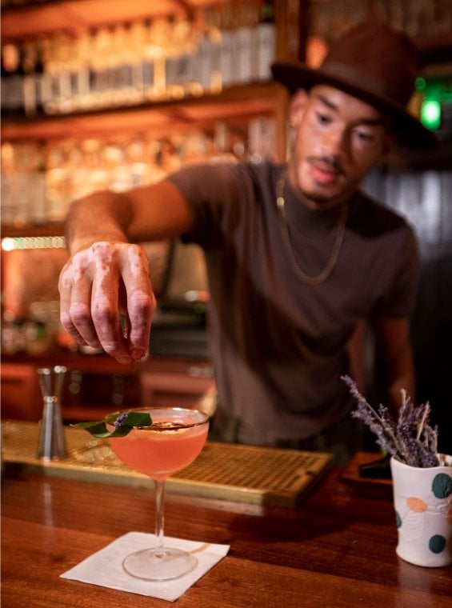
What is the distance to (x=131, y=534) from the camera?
0.94m

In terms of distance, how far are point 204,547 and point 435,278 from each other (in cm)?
237

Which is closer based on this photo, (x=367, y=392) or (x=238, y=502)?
(x=238, y=502)

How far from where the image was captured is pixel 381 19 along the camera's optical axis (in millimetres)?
2855

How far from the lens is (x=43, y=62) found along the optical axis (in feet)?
11.9

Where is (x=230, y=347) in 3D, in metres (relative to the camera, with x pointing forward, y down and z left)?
(1.75, 0.12, -0.01)

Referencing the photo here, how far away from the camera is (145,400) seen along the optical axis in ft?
9.62

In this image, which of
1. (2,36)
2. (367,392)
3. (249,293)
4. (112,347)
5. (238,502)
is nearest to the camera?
(112,347)

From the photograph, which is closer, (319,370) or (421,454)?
(421,454)

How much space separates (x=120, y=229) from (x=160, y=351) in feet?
5.92

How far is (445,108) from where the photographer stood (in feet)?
9.61

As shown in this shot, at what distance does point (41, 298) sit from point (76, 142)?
98 centimetres

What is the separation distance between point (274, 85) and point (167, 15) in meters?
0.88

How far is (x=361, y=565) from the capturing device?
0.85 meters

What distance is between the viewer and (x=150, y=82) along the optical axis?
3.23 meters

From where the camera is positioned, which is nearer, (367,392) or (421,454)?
(421,454)

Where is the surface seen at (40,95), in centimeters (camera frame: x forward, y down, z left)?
(349, -118, 105)

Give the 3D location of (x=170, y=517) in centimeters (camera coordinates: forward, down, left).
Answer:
(102, 35, 9)

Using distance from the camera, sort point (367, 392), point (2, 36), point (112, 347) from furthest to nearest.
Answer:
point (2, 36) → point (367, 392) → point (112, 347)

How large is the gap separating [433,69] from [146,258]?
256 centimetres

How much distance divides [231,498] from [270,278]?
30.3 inches

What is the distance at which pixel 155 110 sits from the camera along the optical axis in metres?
3.12

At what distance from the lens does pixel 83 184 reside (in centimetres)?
354
